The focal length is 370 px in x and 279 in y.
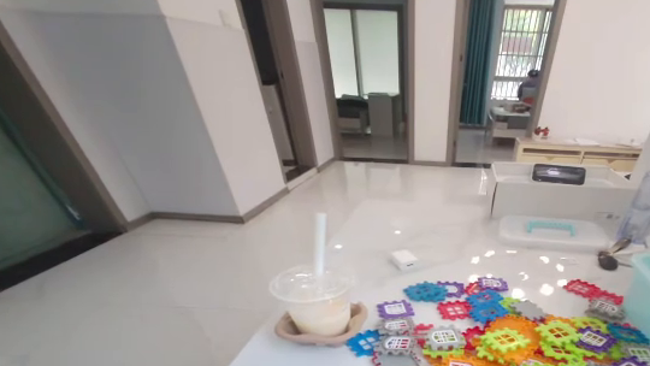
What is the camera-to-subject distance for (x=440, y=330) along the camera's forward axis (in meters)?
0.443

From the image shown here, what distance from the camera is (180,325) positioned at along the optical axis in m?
1.805

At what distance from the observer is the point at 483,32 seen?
6.372 metres

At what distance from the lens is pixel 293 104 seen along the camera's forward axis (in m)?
4.069

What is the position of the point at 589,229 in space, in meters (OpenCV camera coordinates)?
(0.628, 0.116, 0.786)

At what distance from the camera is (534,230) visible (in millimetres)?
793

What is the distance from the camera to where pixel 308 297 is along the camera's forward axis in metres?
0.460

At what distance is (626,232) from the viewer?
71.1cm

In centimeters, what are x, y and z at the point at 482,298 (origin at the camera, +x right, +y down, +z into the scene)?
(23.9, 22.7, 52.4)

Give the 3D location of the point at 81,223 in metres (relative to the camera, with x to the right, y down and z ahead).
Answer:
(-1.541, 0.414, 3.077)

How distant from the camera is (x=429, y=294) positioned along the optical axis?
557 mm

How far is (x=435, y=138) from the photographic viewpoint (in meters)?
4.310
